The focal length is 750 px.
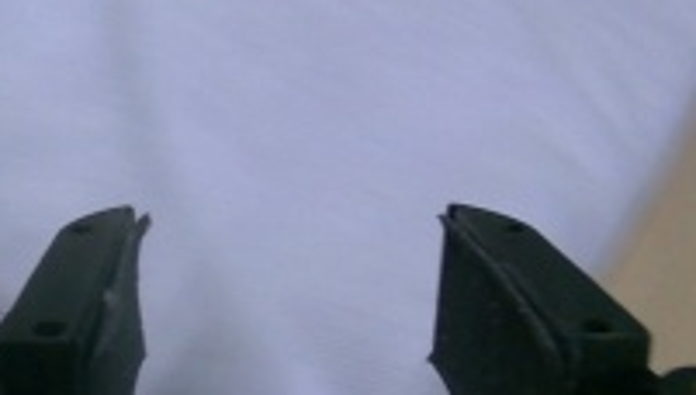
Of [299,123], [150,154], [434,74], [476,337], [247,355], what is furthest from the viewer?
[434,74]

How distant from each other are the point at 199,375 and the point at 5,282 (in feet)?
0.15

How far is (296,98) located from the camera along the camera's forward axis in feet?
0.74

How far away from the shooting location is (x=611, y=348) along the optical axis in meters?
0.07

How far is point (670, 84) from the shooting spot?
31.3 centimetres

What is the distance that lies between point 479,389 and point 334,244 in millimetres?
107

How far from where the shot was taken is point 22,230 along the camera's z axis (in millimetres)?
162

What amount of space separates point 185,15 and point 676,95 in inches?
7.54

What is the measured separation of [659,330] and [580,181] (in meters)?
0.05

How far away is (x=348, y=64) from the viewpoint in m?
0.25

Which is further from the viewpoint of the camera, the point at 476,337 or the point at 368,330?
the point at 368,330

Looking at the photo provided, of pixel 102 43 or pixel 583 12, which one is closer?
pixel 102 43

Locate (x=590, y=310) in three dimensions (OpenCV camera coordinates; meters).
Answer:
(0.023, 0.011, 0.079)

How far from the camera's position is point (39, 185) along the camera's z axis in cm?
17.3

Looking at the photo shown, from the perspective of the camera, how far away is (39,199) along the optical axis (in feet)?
0.56

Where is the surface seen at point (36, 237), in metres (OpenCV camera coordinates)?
(-0.071, 0.009, 0.163)

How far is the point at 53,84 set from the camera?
7.70 inches

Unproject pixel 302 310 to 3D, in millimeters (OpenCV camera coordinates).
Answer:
(-11, 26, 176)

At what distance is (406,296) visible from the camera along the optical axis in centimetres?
19.2

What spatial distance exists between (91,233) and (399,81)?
0.578 feet

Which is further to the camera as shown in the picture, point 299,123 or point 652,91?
point 652,91

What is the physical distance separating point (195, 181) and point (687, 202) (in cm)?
17.1

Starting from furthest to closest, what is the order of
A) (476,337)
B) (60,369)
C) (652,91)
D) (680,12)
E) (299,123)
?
(680,12) > (652,91) > (299,123) > (476,337) > (60,369)
